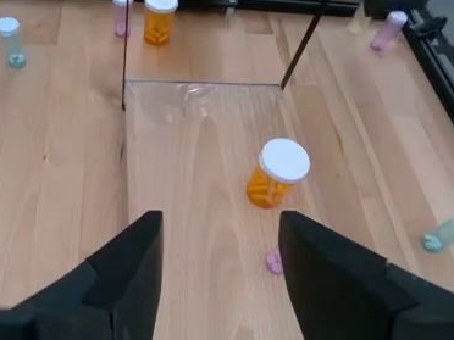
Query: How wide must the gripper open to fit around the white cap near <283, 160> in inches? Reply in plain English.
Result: Side to side, the width of the white cap near <283, 160> is about 1.8 in.
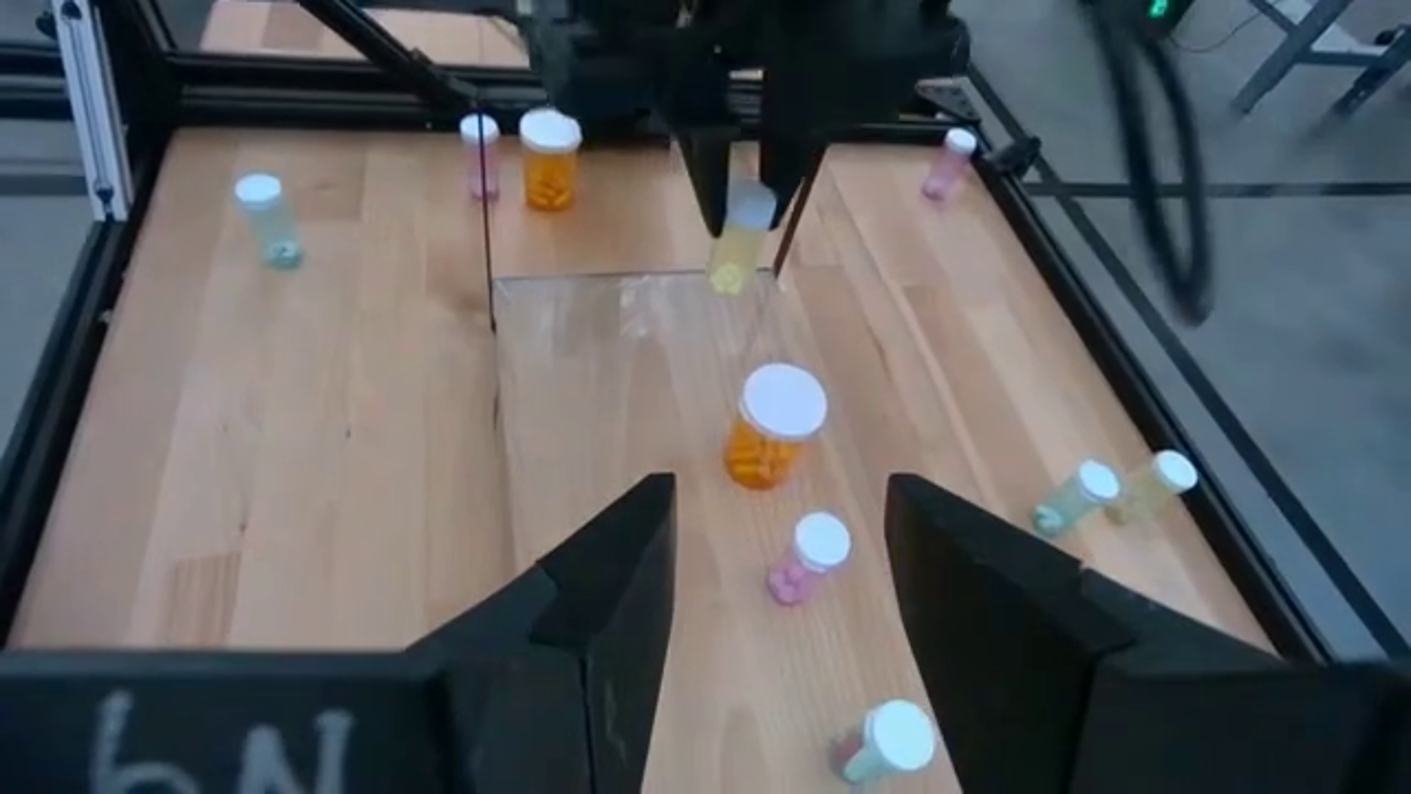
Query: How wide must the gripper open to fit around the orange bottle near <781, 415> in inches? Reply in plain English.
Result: Side to side, the width of the orange bottle near <781, 415> is about 1.4 in.
